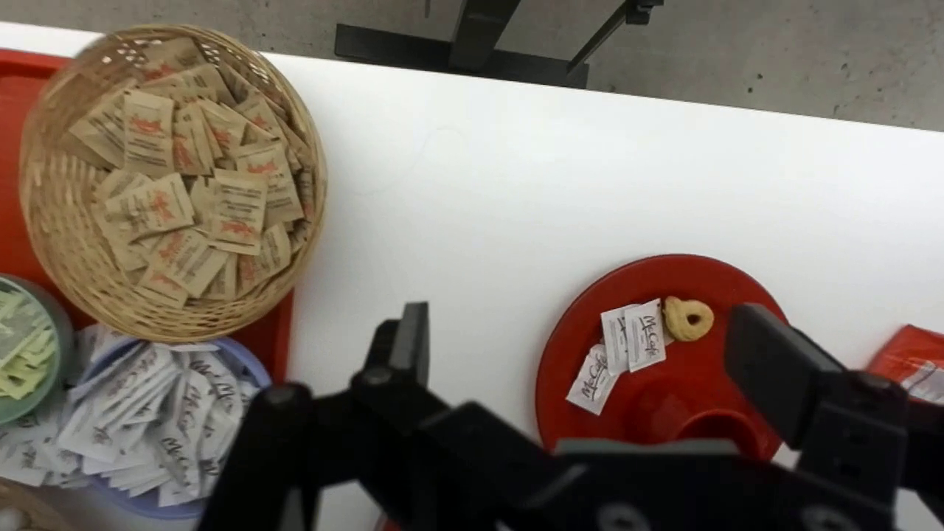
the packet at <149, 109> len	0.061 m
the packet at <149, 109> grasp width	0.037 m
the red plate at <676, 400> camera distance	0.507 m
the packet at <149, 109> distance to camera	0.418 m
